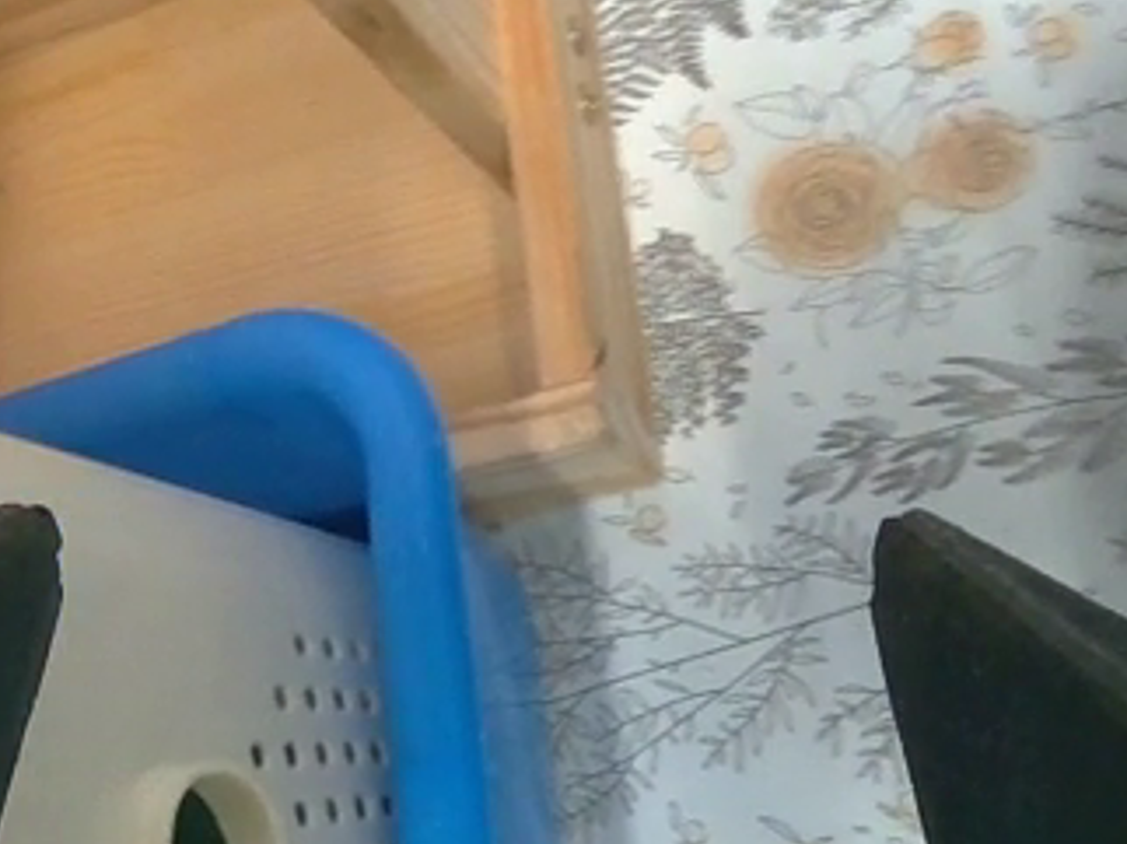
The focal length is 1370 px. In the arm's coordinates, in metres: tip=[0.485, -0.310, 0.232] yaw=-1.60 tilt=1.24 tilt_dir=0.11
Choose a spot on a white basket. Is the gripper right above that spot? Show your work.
White basket: pixel (215, 639)
Spot straight below the gripper: (818, 713)
Gap right in the image ~ -0.078 m
Gap up in the image ~ 0.003 m
Image right, in the arm's axes = (cos(yaw), sin(yaw)) = (cos(-1.60), sin(-1.60)) = (-0.029, -1.000)
Image up, in the arm's axes = (-sin(yaw), cos(yaw)) = (1.000, -0.029)
Move = gap right * image right + gap up * image up = -0.078 * (-0.029, -1.000) + 0.003 * (1.000, -0.029) = (0.005, 0.078) m
Target = tip + move = (0.485, -0.310) + (0.005, 0.078) = (0.490, -0.232) m
Length of the move = sqrt(0.005**2 + 0.078**2) = 0.078 m
Lined up (within 0.02 m)? 0.078 >= 0.02, so no
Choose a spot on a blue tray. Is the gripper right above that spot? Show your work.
Blue tray: pixel (292, 418)
Spot straight below the gripper: (818, 713)
Gap right in the image ~ -0.089 m
Gap up in the image ~ 0.056 m
Image right, in the arm's axes = (cos(yaw), sin(yaw)) = (cos(-1.60), sin(-1.60)) = (-0.029, -1.000)
Image up, in the arm's axes = (-sin(yaw), cos(yaw)) = (1.000, -0.029)
Move = gap right * image right + gap up * image up = -0.089 * (-0.029, -1.000) + 0.056 * (1.000, -0.029) = (0.059, 0.087) m
Target = tip + move = (0.485, -0.310) + (0.059, 0.087) = (0.544, -0.223) m
Length of the move = sqrt(0.059**2 + 0.087**2) = 0.105 m
Lined up (within 0.02 m)? 0.105 >= 0.02, so no
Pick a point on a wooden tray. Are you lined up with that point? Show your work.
Wooden tray: pixel (145, 148)
Spot straight below the gripper: (818, 713)
Gap right in the image ~ -0.225 m
Gap up in the image ~ 0.209 m
Image right, in the arm's axes = (cos(yaw), sin(yaw)) = (cos(-1.60), sin(-1.60)) = (-0.029, -1.000)
Image up, in the arm's axes = (-sin(yaw), cos(yaw)) = (1.000, -0.029)
Move = gap right * image right + gap up * image up = -0.225 * (-0.029, -1.000) + 0.209 * (1.000, -0.029) = (0.216, 0.219) m
Target = tip + move = (0.485, -0.310) + (0.216, 0.219) = (0.701, -0.091) m
Length of the move = sqrt(0.216**2 + 0.219**2) = 0.308 m
Lined up (within 0.02 m)? 0.308 >= 0.02, so no
